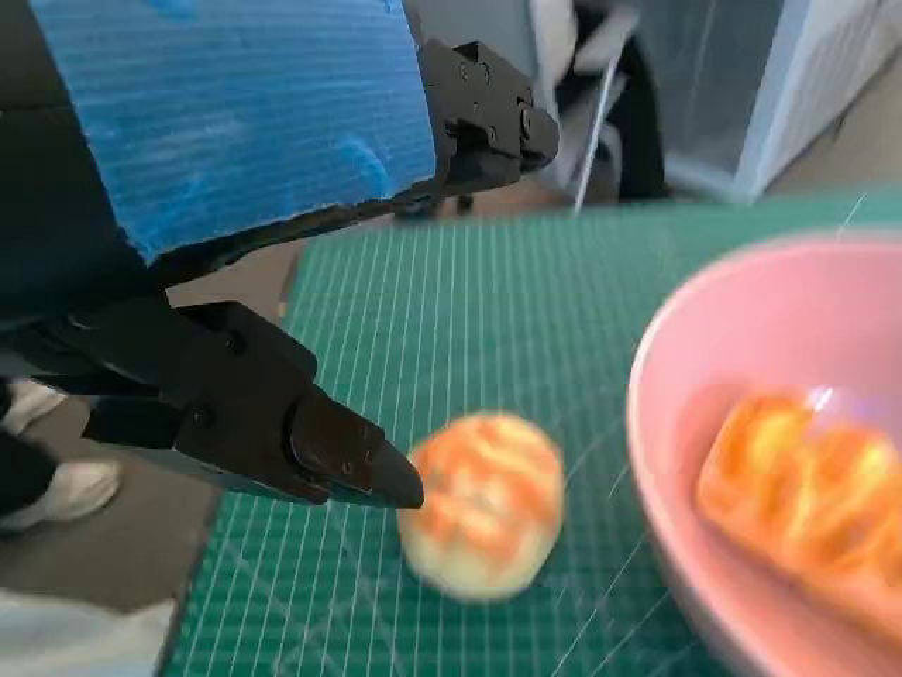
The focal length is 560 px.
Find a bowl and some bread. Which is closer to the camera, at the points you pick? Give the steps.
Bowl: at (804, 310), depth ≈ 24.0 cm
Bread: at (481, 536), depth ≈ 21.2 cm
Depths: 21.2 < 24.0
Closer to the camera: bread
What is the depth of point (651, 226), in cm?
39.1
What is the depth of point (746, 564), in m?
0.212
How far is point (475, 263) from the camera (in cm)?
38.6
